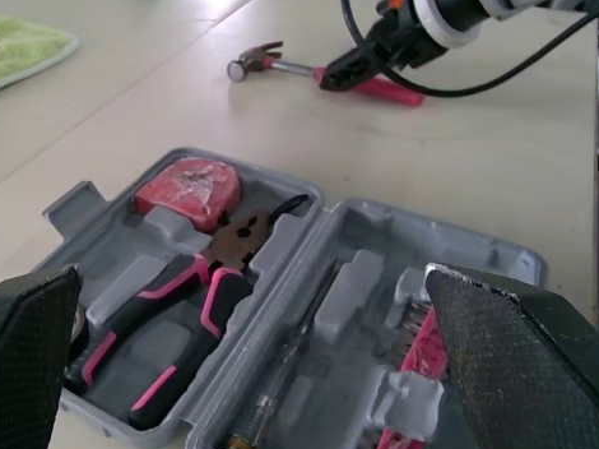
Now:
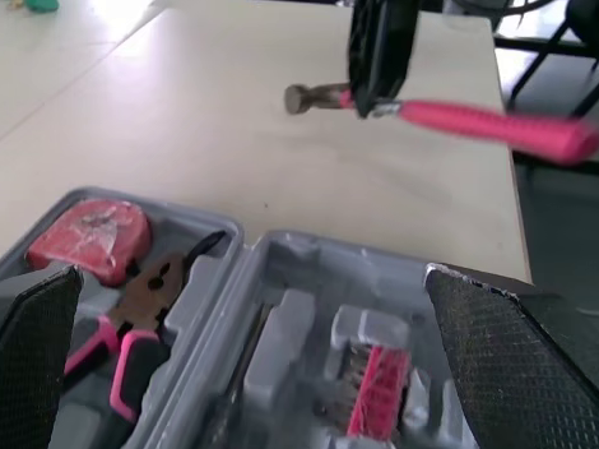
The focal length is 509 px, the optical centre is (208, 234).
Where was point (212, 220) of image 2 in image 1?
[297, 184]
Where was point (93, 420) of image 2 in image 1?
[185, 334]
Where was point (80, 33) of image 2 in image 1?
[183, 10]
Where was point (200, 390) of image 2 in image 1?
[277, 320]
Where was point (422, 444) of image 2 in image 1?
hidden
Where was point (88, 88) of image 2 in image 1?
[189, 61]
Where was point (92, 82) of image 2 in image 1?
[192, 56]
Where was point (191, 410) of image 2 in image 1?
[268, 333]
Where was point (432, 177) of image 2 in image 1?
[510, 166]
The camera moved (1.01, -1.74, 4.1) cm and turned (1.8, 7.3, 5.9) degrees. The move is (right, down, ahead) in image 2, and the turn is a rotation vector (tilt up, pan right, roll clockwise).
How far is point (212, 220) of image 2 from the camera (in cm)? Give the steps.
In image 1: (297, 184)
Lens distortion: small
Without the rotation = (297, 184) rotated by (-1.8, -7.3, -5.9) degrees = (227, 195)
Shift in y = 195 − 220 = -25 px
Pixels from centre = 195 − 234 = -39 px
Depth = (focal length × move down − pixels from centre × move ahead) ÷ shift = (509 × (-1.74) − (-39) × 4.1) ÷ (-25) = (-885.66 − (-159.9)) ÷ (-25) = -725.76 ÷ (-25) = 29.0 cm
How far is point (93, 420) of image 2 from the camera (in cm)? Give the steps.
In image 1: (185, 334)
Lens distortion: small
Without the rotation = (185, 334) rotated by (-1.8, -7.3, -5.9) degrees = (131, 357)
Shift in y = 357 − 420 = -63 px
Pixels from centre = 357 − 234 = 123 px
Depth = (focal length × move down − pixels from centre × move ahead) ÷ shift = (509 × (-1.74) − 123 × 4.1) ÷ (-63) = (-885.66 − 504.3) ÷ (-63) = -1389.96 ÷ (-63) = 22.1 cm
